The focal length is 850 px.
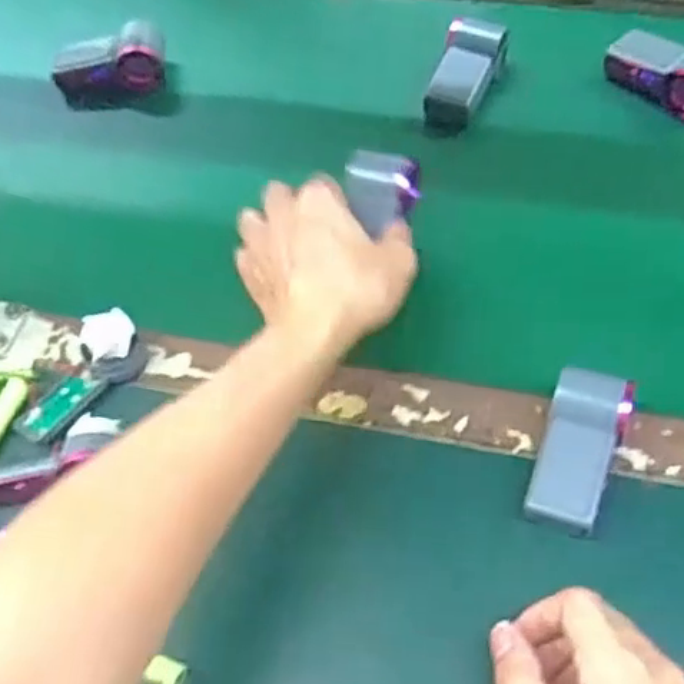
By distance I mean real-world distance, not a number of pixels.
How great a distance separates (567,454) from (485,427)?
6.3 cm

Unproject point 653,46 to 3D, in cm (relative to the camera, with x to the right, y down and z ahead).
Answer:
(24.7, -23.4, 67.3)

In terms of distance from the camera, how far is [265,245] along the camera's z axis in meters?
0.518

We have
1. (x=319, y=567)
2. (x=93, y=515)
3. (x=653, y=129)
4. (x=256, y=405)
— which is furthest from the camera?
(x=653, y=129)

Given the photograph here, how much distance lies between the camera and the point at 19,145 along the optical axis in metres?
0.730

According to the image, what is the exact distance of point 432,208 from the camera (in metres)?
0.682

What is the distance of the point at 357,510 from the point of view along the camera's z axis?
49.4 cm

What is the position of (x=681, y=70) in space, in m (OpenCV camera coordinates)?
(0.259, -0.207, 0.646)

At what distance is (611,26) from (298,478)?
0.488 metres

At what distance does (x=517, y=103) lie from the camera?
2.259 feet

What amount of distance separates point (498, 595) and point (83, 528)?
23.6 centimetres

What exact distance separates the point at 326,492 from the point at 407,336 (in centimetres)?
20.5

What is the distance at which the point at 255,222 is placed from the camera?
21.09 inches

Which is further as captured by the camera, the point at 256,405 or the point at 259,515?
the point at 259,515

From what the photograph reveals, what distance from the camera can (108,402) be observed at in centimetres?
54.8

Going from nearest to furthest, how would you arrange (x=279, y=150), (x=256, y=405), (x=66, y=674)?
(x=66, y=674) → (x=256, y=405) → (x=279, y=150)

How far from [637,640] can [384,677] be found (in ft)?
0.455

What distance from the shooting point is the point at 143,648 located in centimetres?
35.0

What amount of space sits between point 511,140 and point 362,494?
0.330m

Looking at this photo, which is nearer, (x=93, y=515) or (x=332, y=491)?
(x=93, y=515)

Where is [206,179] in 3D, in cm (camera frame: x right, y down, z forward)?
(-11.5, -13.8, 74.1)

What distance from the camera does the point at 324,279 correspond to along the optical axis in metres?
0.467

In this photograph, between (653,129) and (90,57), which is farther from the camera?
(90,57)
